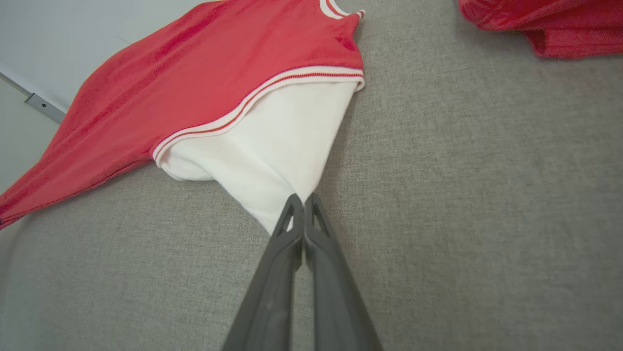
How far away does point (x=458, y=302) sit from the point where this was shot? Reply in plain English. -> Looks like 88 mm.
What is the depth value of point (x=500, y=320)? Reply in plain English. -> I'd estimate 82 mm.
What depth does the camera see point (x=144, y=20) at? Reply in plain English. -> Close to 535 mm.
Identify the one closer to the camera: point (x=378, y=132) or point (x=480, y=148). Reply in plain English. -> Point (x=480, y=148) is nearer.
Point (x=51, y=51) — depth? Reply in plain English. -> It's about 630 mm away.
What is the true 3D distance from point (x=144, y=20) to point (x=465, y=106)? Reply in plain English. -> Around 703 mm.
What's the distance from my viewpoint to point (x=465, y=106)? Reply in plain English. -> 119 mm, roughly.
